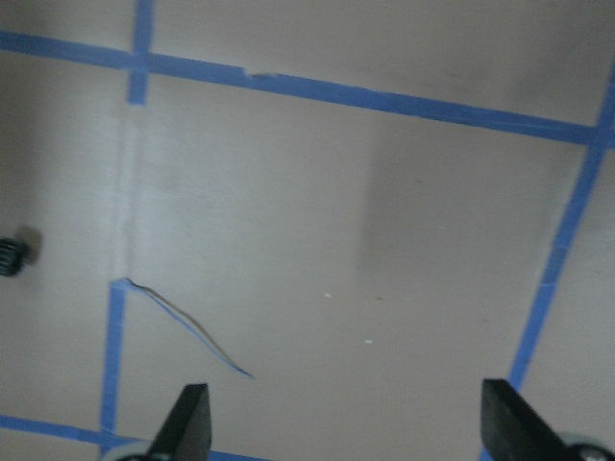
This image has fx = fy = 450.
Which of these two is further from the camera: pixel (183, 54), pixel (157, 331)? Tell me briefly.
Pixel (157, 331), it's more distant.
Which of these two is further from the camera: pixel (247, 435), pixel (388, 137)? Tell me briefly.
Pixel (247, 435), it's more distant.
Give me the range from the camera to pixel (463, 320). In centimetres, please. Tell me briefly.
It's about 26.5 cm away.
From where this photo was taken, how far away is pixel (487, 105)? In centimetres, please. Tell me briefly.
Pixel (487, 105) sits about 23.4 cm away.
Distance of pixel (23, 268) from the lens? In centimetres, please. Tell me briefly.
Maybe 26.6 cm.
